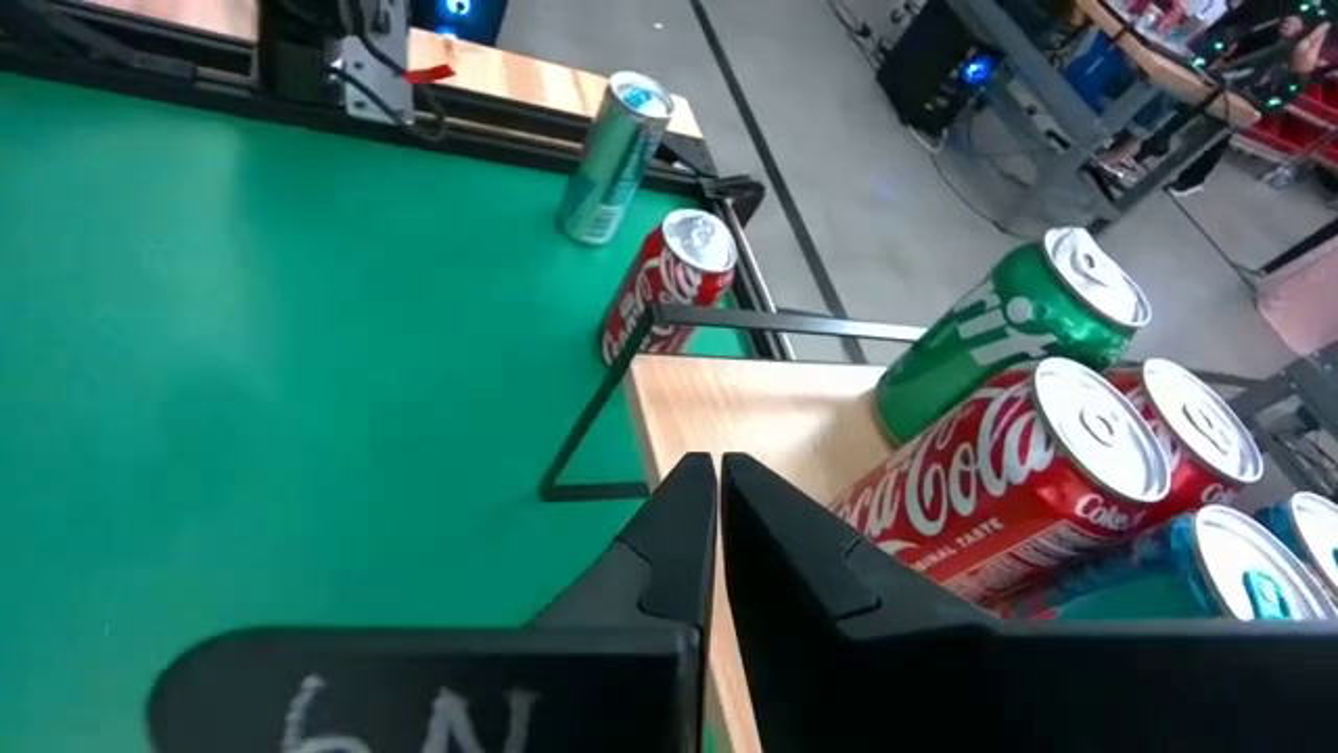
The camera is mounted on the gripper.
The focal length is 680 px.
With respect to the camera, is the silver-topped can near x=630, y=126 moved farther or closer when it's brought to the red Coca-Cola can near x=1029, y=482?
Closer.
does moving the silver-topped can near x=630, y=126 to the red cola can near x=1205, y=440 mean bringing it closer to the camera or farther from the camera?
Closer.
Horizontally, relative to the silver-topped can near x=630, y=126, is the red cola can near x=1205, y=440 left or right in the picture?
Right.
